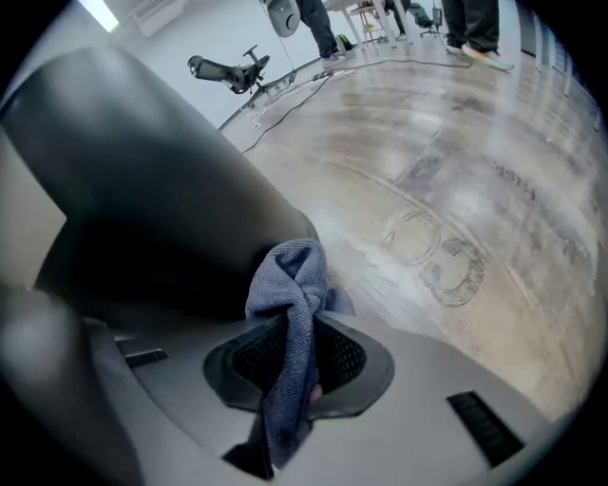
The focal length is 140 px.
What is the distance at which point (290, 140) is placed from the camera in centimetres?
34.5

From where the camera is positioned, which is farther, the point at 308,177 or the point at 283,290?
the point at 308,177

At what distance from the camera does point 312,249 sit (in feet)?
0.36

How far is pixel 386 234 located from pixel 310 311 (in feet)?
0.37

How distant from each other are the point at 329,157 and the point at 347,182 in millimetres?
82

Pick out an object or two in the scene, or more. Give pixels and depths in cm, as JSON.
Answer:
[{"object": "blue cloth", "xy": [291, 284], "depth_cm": 10.2}]

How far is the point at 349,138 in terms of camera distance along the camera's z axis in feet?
0.78

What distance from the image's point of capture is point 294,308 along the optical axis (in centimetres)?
9.6

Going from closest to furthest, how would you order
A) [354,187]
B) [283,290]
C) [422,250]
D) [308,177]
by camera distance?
[283,290]
[422,250]
[354,187]
[308,177]

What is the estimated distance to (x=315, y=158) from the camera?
256 millimetres

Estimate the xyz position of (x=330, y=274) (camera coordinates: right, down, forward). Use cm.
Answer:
(3.1, 3.8, 15.8)

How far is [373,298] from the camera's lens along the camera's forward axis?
12.7cm

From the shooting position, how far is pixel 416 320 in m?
0.10

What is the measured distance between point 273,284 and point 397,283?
0.380 feet

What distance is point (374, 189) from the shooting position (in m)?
0.17

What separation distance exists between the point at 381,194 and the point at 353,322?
0.503 feet

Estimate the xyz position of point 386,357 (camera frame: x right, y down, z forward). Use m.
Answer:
(0.035, 0.049, 0.045)

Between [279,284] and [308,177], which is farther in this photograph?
[308,177]
